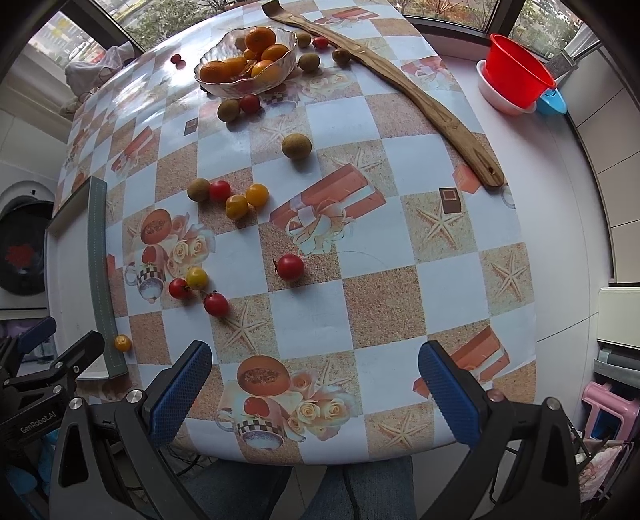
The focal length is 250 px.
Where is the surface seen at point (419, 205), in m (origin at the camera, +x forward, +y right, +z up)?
(0.205, 0.097, 0.063)

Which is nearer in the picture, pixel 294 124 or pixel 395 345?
pixel 395 345

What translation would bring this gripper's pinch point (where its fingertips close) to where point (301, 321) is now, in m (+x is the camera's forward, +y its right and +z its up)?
(0.085, -0.013, -0.006)

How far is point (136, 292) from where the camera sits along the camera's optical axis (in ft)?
0.800

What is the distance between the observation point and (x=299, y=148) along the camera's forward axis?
203 millimetres

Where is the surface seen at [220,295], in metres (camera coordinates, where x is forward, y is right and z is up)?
(0.216, -0.086, -0.020)

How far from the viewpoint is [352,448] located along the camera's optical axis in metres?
0.191

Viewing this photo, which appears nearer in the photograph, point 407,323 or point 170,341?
point 407,323

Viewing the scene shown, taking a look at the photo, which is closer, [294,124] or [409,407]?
[409,407]

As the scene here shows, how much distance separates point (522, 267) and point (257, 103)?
0.329 meters

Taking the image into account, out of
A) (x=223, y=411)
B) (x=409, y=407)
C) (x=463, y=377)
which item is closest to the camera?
(x=463, y=377)

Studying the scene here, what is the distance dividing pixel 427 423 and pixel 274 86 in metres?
0.388

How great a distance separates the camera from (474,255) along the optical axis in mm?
193

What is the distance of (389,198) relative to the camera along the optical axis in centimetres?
20.9

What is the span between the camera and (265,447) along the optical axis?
0.203 meters

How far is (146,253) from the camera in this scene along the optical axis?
0.797ft

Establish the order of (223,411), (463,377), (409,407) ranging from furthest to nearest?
(223,411), (409,407), (463,377)

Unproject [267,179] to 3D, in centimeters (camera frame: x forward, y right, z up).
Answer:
(22.6, -4.5, 9.1)

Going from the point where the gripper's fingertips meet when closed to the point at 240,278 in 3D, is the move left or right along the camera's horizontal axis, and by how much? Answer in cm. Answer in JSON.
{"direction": "left", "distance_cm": 7.0}

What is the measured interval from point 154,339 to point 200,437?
0.413 ft

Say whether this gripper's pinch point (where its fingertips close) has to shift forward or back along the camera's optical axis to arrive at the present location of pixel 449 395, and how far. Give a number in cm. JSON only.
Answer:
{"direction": "back", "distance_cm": 5.6}

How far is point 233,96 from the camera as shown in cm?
21.4

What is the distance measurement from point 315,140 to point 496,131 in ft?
0.742

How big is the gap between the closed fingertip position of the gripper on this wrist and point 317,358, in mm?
90

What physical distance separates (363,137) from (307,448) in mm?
313

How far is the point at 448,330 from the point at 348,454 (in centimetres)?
15.3

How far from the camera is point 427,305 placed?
0.654 ft
